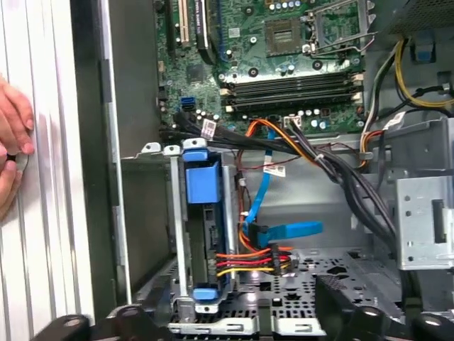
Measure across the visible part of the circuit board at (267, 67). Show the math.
Physical size ≈ 24.4 cm
Edge pixels: (158, 67), (362, 67)
Size in pixels = 362 − 158 = 204 px
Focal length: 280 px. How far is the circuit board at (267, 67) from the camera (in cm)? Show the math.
Depth = focal length × physical size ÷ size in pixels = 280 × 24.4 ÷ 204 = 33.5 cm
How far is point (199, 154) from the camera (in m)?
0.202
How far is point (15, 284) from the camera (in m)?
0.415
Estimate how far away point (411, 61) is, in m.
0.322
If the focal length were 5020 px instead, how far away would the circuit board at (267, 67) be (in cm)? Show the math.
Depth = focal length × physical size ÷ size in pixels = 5020 × 24.4 ÷ 204 = 600.4 cm
